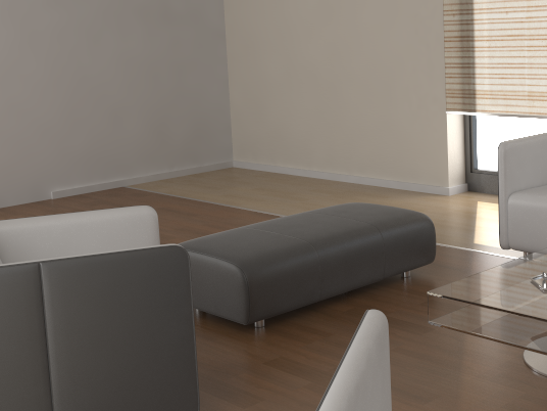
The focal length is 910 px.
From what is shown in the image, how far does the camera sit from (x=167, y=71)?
8.32 meters

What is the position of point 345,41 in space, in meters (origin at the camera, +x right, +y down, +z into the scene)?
(0.60, -1.36, 7.46)

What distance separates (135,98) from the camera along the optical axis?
813cm

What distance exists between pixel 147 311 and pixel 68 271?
28 cm

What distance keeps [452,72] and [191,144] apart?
2901 mm

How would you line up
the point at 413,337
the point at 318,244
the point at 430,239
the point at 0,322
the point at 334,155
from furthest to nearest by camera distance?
1. the point at 334,155
2. the point at 430,239
3. the point at 318,244
4. the point at 413,337
5. the point at 0,322

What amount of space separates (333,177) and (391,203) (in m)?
1.21

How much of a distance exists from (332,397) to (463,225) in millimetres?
4318

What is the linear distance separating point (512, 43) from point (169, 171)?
3.58 meters

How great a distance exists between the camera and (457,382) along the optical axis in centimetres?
339

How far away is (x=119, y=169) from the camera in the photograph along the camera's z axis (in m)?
8.12

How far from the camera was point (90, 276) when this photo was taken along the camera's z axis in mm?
2929

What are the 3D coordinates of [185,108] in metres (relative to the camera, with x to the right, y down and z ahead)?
(-0.82, -0.90, 8.49)

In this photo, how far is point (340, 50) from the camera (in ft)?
24.7

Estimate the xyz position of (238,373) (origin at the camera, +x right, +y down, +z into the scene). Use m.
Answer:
(-0.13, 0.66, 3.64)

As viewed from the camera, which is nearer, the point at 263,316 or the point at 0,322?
the point at 0,322

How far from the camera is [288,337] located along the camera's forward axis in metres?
4.01

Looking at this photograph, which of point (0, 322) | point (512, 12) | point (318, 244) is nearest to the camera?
point (0, 322)

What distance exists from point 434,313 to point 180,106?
533 centimetres

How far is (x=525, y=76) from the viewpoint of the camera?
6142 mm

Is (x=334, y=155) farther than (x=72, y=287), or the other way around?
(x=334, y=155)

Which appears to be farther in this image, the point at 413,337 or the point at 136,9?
the point at 136,9

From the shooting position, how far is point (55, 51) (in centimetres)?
760
